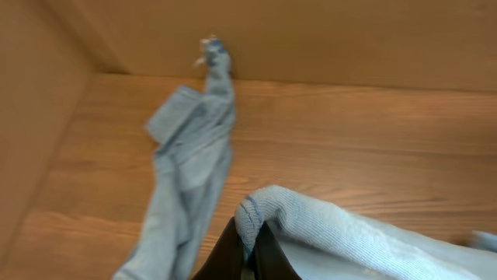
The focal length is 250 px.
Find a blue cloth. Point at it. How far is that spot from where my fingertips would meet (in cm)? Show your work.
Where the fingertips would meet: at (246, 230), depth ≈ 9.5 cm
Blue cloth: at (190, 124), depth ≈ 55.6 cm
Forward = object depth − fingertip depth = 55.6 − 9.5 = 46.1 cm
Right of the fingertips ≈ -12.8 cm
Down from the fingertips ≈ -7.0 cm
Distance = √(forward² + right² + down²) = √(46.1² + (-12.8)² + (-7.0)²) = 48.4 cm
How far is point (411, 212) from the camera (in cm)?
47.3
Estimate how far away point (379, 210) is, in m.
0.479
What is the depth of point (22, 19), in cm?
48.6
